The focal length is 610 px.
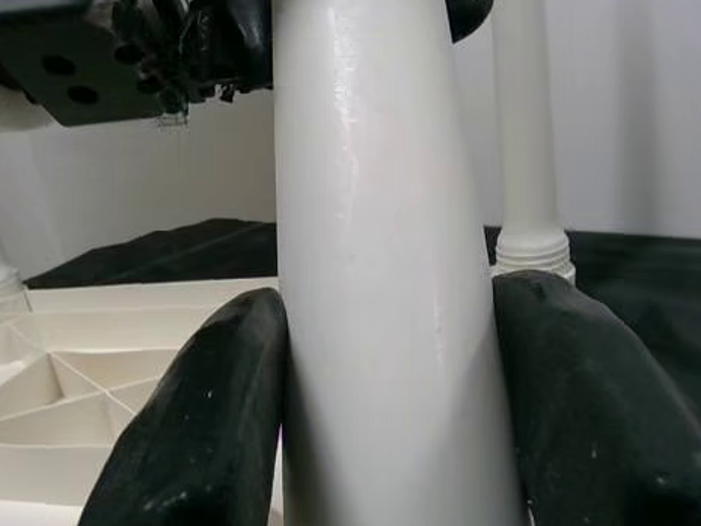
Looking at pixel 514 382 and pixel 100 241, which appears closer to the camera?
pixel 514 382

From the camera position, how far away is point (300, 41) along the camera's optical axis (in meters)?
0.10

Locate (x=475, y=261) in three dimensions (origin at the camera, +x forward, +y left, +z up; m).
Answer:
(0.090, -0.018, 0.000)

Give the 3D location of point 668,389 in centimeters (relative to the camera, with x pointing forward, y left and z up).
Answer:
(6.3, -3.2, -1.3)

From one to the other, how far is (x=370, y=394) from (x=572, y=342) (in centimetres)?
2.7

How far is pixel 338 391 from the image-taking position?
0.08m

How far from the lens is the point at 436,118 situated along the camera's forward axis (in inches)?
3.72

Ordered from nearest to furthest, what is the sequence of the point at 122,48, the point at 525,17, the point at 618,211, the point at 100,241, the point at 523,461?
1. the point at 523,461
2. the point at 122,48
3. the point at 525,17
4. the point at 618,211
5. the point at 100,241

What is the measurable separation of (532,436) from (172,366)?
0.04m

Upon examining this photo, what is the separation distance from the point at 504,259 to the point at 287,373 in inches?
14.63

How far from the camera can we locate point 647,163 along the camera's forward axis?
541 millimetres

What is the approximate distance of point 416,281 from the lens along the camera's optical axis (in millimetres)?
85

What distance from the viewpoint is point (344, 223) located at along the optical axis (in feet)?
0.29

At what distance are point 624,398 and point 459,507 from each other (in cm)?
2.7

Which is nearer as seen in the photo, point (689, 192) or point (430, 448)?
point (430, 448)

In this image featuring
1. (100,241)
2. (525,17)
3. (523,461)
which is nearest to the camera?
(523,461)

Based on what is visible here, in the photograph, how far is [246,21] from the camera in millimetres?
113

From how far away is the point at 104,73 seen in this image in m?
0.12

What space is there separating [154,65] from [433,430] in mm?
86

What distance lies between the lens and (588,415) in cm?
6.2

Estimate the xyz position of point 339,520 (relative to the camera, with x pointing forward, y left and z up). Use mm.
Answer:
(77, 1, -32)

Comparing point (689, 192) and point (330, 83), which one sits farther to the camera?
point (689, 192)
